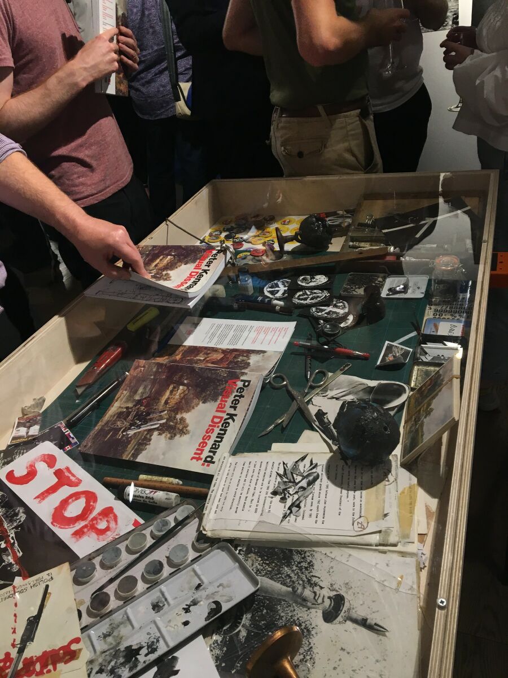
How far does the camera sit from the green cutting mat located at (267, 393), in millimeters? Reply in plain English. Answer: The distance between the lens and the green cutting mat located at (267, 393) is 938 mm.
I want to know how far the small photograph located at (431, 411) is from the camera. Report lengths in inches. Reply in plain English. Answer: The camera is separated from the small photograph located at (431, 411) by 31.7 in.
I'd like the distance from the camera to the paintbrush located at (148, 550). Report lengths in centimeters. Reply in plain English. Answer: In this image, the depth of the paintbrush located at (148, 550) is roughly 73.4 cm.
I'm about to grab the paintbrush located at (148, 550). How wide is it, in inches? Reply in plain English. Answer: The width of the paintbrush located at (148, 550) is 0.3 in.
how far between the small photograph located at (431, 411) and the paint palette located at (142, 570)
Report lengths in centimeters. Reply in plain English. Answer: In the real scene, the small photograph located at (431, 411) and the paint palette located at (142, 570) are separated by 38.4 cm, point to point.
